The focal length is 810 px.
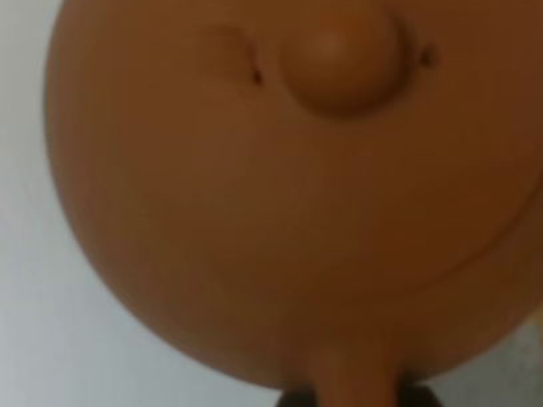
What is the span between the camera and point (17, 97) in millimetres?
181

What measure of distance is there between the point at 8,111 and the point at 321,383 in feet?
0.349

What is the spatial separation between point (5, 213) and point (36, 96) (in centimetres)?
2.6

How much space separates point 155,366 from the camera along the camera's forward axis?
17.4cm

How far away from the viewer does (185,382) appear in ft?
0.570

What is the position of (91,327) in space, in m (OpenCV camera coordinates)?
(-0.038, 0.026, 0.175)

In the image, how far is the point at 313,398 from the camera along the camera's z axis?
0.113 metres

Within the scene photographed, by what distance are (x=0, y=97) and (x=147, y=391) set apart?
0.071m

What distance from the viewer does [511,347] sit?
0.175 meters

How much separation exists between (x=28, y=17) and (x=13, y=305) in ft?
0.205

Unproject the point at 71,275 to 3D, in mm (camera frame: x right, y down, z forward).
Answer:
(-43, 16, 176)

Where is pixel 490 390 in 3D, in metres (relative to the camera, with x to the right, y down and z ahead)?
(0.048, 0.041, 0.173)

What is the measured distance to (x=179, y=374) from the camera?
0.174m

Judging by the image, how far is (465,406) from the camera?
0.568ft

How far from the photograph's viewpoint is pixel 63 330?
175mm

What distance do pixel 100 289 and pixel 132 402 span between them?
0.025m

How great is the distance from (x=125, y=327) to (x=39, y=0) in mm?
74

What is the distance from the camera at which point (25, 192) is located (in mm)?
178
